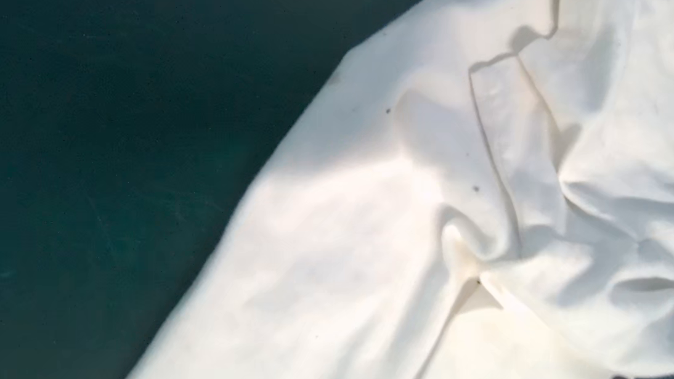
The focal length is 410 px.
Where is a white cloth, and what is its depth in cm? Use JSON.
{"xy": [599, 138], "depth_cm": 20.6}
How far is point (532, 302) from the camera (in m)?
0.19
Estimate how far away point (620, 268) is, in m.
0.19
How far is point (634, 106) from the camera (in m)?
0.21
